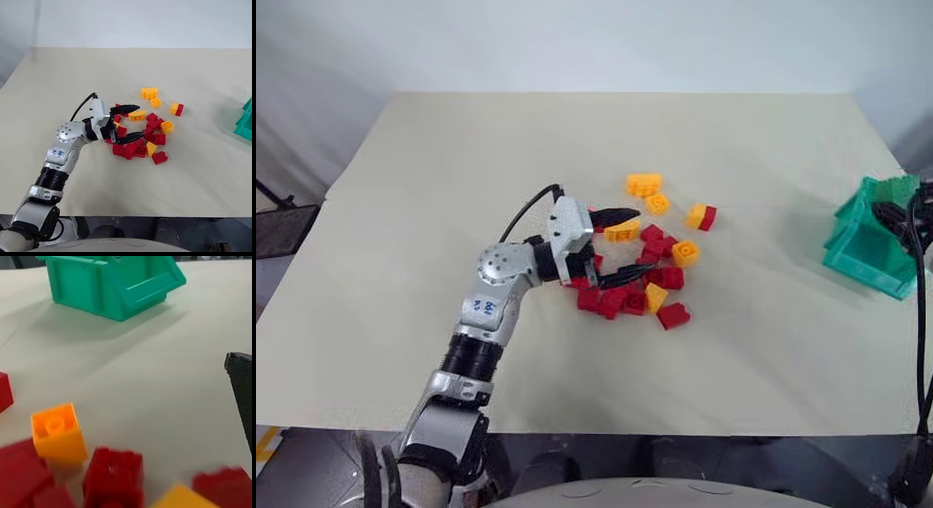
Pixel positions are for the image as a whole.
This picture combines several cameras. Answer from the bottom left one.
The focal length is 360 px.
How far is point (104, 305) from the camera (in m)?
0.47
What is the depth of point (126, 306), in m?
0.45
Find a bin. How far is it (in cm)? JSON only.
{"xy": [111, 278], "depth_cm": 43.8}
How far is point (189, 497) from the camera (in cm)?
17.7
